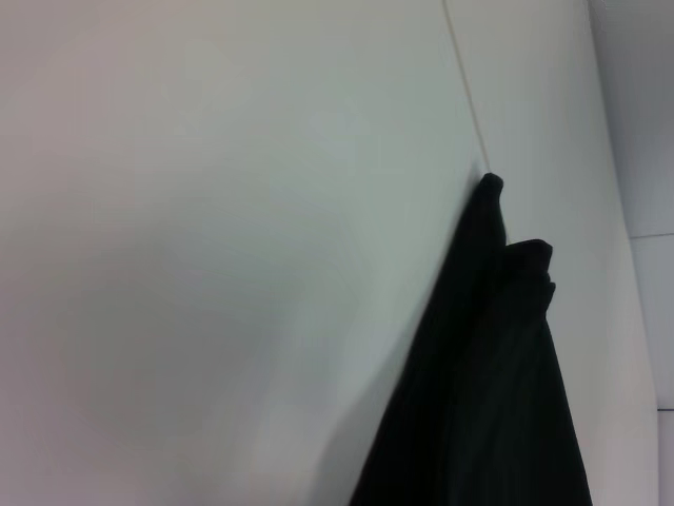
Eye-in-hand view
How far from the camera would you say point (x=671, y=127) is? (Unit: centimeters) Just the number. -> 87.8
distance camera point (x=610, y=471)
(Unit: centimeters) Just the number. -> 63.7
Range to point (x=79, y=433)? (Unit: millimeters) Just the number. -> 116
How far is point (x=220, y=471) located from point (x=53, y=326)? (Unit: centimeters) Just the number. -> 5.6
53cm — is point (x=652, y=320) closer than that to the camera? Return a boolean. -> false
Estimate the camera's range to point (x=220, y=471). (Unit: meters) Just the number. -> 0.148
